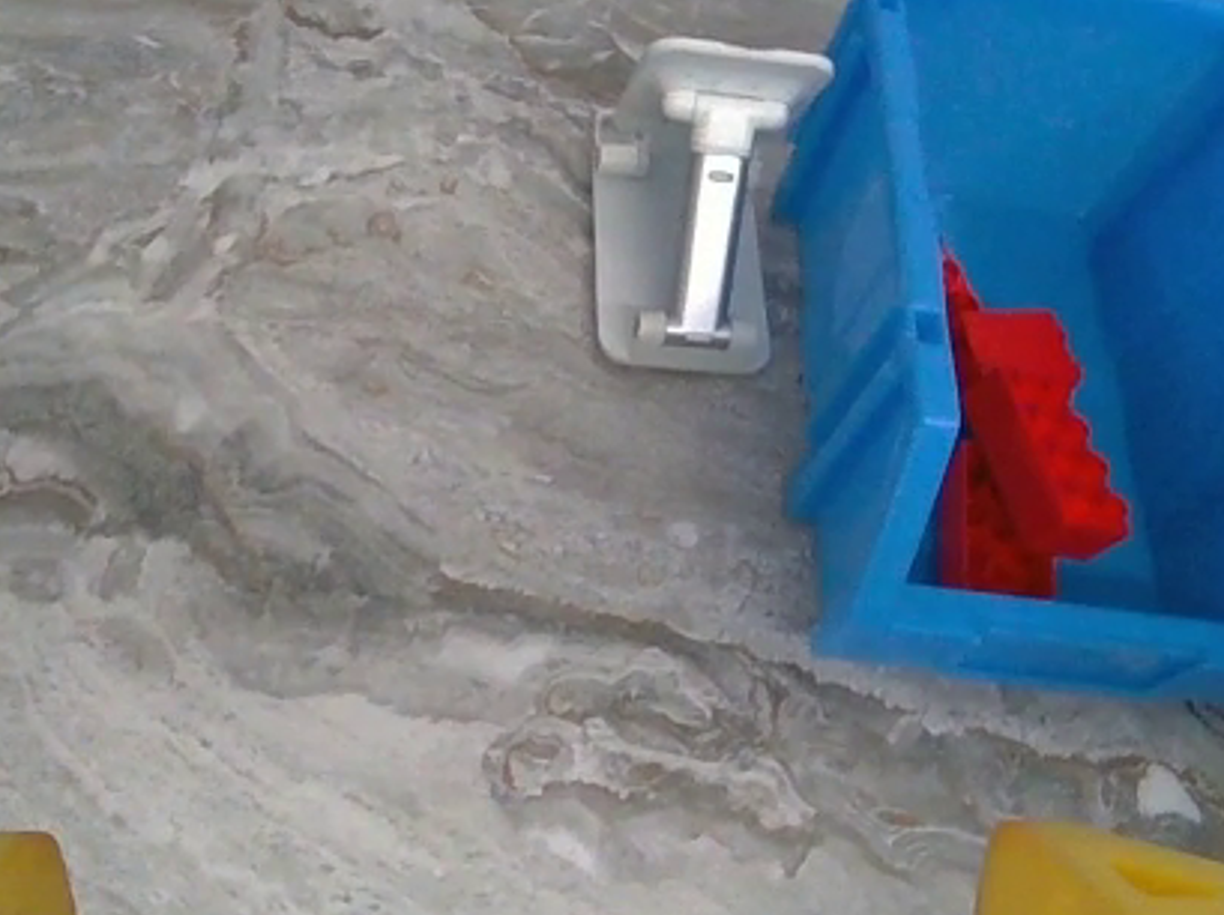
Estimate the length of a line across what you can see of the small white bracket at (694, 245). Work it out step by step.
Real size: about 11.3 cm
Edge pixels: (679, 368), (721, 45)
Size in pixels = sqrt((721 - 679)^2 + (368 - 45)^2) = 326 px
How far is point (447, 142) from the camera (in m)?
0.486
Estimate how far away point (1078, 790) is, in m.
0.383
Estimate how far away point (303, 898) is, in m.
0.339
